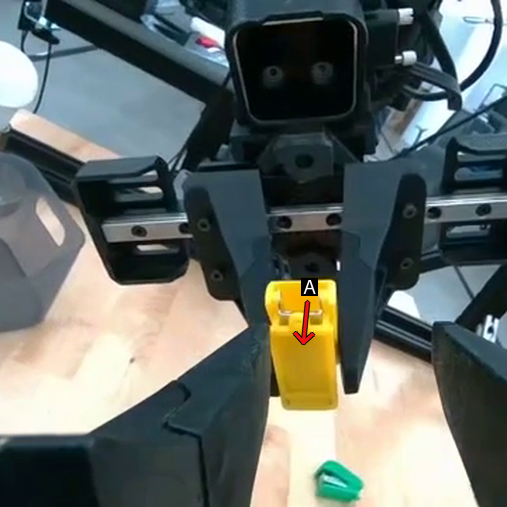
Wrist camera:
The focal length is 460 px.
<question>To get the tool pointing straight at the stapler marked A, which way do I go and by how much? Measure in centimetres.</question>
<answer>1.1 centimetres left, then 0.2 centimetres down</answer>
